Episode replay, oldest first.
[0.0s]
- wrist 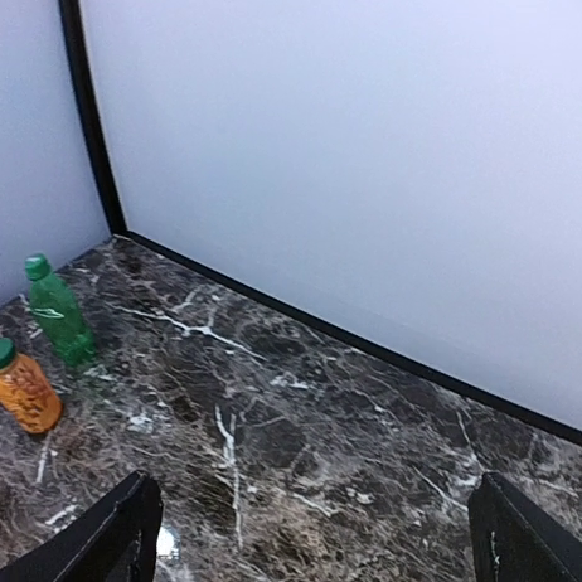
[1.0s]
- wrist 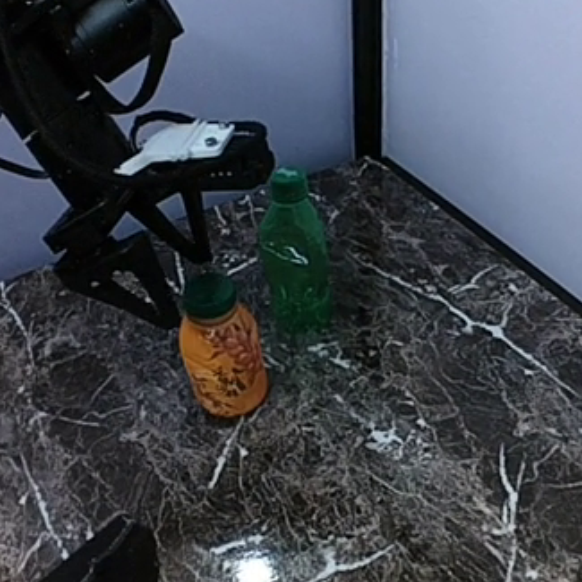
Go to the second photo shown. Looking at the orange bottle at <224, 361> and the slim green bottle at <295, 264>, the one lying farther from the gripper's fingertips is the slim green bottle.
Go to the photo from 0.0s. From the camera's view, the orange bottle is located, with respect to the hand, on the left.
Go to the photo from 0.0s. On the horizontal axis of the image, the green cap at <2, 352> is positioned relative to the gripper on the left.
